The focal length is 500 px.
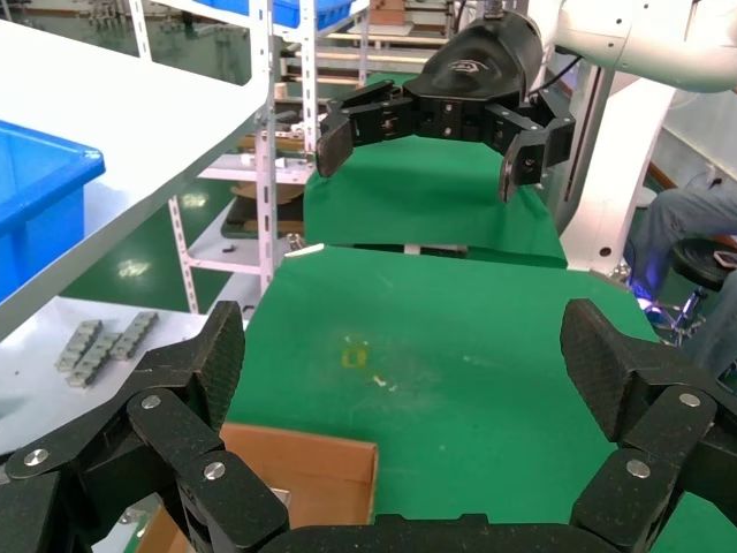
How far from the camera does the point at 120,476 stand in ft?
0.32

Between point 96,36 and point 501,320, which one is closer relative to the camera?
point 501,320

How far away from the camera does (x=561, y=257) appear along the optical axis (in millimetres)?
1346

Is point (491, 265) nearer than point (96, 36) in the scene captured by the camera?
Yes

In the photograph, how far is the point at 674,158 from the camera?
3.39 m

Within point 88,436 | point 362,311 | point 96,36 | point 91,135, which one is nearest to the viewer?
point 88,436

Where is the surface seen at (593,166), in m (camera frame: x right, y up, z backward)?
(0.788, 0.384, -1.754)

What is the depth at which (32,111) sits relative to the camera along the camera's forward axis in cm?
53.0

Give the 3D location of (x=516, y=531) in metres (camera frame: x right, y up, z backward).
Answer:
(0.021, -0.036, -0.071)

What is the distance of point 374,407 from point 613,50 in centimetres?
48.0

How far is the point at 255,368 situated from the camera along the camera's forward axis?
65.2 centimetres

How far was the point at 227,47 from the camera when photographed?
521.7cm

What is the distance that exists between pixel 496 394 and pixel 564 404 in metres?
0.09

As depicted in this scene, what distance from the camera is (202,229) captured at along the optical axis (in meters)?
2.57

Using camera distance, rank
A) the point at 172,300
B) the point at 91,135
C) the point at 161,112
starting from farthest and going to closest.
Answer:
the point at 172,300
the point at 161,112
the point at 91,135

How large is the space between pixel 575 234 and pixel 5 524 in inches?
79.24

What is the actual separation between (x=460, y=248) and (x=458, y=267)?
57.9 centimetres

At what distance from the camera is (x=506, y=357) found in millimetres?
702

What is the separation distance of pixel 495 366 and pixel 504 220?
0.79 meters

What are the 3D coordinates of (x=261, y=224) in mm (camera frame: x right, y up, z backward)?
(-172, 84, -813)

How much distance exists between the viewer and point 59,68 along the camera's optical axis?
631mm

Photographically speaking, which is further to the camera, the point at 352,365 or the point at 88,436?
the point at 352,365

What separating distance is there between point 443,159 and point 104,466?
1368mm
